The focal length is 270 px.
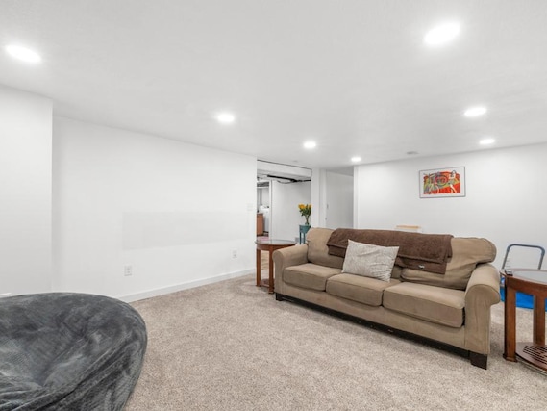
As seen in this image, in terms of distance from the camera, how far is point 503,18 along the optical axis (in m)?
1.50

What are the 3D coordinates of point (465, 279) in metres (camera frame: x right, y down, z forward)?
(1.85, 0.72, 2.74)

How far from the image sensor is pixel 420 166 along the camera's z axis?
18.1 ft

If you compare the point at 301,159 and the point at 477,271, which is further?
the point at 301,159

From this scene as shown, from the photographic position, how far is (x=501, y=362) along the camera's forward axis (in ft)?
7.38

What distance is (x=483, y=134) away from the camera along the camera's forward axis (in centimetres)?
382

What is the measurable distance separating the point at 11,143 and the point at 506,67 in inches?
154

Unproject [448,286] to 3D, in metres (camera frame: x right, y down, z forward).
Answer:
(1.72, 0.80, 2.79)

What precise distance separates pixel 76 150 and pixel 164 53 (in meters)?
2.04

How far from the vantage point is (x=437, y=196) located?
532cm

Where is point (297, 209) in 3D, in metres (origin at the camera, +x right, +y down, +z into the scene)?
(0.74, 0.13, 8.74)

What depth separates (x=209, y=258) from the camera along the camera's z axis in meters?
4.42

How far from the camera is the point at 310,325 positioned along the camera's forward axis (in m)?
2.84

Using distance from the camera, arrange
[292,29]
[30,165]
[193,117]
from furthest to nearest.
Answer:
[193,117], [30,165], [292,29]

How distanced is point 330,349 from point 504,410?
3.65 ft

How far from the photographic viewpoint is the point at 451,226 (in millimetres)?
5191

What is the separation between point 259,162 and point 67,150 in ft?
11.0

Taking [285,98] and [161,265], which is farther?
[161,265]

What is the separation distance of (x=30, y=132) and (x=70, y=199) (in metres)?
0.90

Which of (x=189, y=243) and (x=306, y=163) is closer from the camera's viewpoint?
(x=189, y=243)

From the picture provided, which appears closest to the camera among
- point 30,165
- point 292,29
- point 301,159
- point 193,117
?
point 292,29

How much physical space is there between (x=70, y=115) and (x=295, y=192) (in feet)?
21.8

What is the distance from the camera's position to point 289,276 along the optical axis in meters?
3.42
